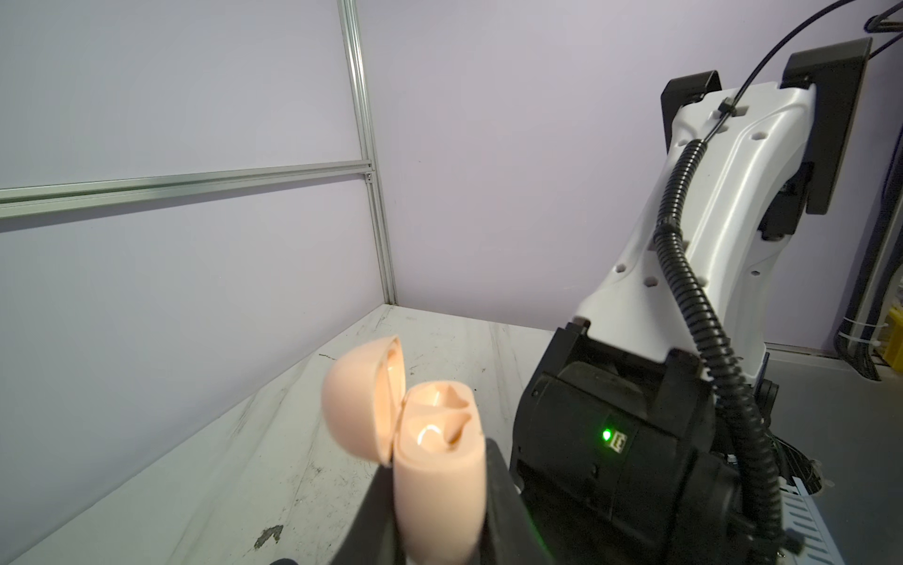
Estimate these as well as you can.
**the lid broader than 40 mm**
No.

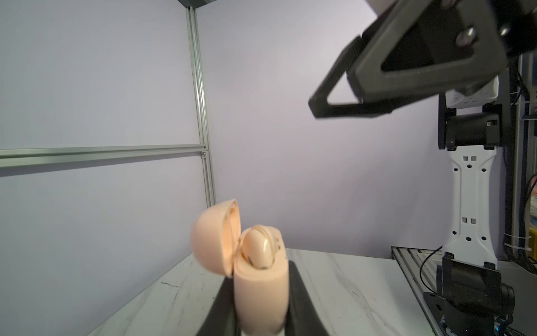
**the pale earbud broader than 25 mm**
No.

